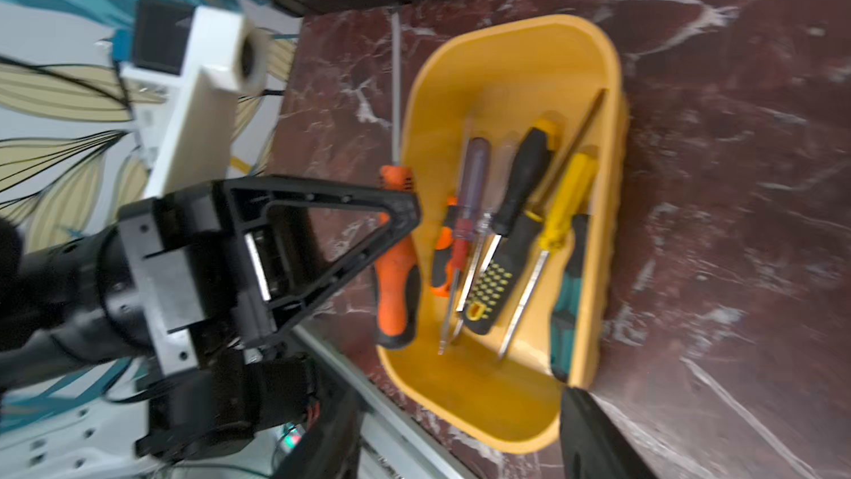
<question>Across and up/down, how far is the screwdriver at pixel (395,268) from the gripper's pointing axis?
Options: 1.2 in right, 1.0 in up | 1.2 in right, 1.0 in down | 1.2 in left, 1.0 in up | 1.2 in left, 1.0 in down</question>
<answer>1.2 in left, 1.0 in down</answer>
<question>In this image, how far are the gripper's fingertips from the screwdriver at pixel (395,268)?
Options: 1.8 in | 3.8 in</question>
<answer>3.8 in</answer>
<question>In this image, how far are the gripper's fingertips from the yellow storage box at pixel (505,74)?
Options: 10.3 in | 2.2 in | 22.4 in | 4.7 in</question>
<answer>10.3 in</answer>
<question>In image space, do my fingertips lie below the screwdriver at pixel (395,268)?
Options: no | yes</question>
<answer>yes</answer>
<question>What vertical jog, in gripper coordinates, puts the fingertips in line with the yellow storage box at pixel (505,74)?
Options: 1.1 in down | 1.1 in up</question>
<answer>1.1 in up</answer>
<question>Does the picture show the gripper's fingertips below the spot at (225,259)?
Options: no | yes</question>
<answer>yes</answer>
